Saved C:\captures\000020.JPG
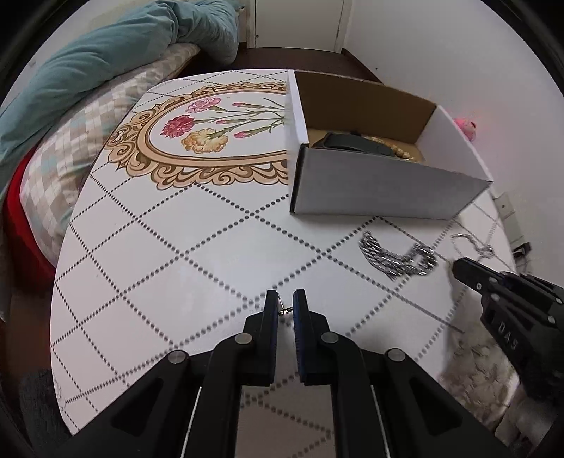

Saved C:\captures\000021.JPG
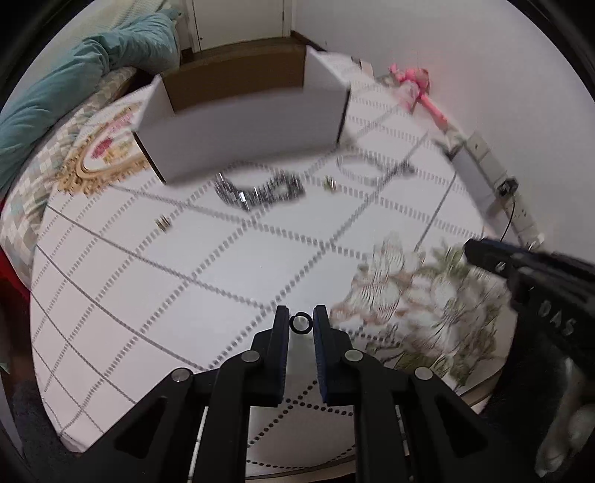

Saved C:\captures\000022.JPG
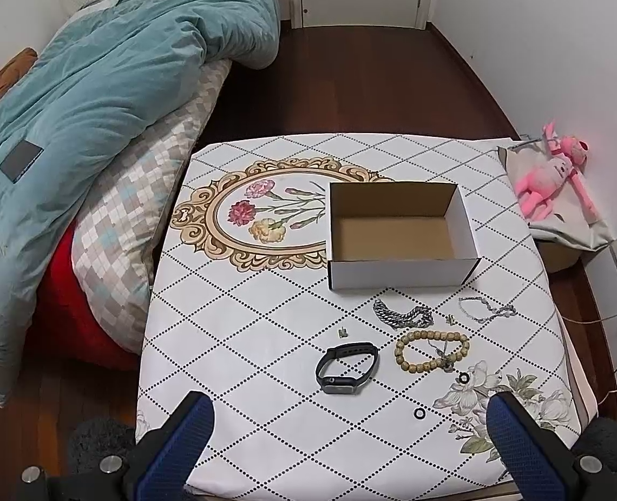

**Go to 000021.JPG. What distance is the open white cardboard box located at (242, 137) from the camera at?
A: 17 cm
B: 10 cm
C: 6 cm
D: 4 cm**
A

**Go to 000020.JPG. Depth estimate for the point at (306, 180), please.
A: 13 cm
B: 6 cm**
A

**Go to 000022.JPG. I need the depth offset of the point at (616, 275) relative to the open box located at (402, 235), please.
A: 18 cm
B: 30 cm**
A

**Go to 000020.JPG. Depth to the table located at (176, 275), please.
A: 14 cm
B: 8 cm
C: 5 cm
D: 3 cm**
A

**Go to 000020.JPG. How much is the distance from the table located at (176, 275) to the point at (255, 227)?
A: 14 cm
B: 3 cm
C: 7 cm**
C

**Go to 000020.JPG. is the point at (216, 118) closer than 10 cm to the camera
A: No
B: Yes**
A

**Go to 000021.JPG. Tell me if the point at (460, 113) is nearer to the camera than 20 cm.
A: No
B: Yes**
A

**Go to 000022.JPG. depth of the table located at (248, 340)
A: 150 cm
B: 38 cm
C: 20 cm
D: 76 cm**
B

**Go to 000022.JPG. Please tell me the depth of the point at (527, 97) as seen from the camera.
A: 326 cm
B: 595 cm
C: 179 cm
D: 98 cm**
D

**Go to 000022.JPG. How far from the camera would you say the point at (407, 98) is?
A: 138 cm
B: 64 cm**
A

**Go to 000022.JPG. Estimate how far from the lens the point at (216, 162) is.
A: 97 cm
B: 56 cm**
B

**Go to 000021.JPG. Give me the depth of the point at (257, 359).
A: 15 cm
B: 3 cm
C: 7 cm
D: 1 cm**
C

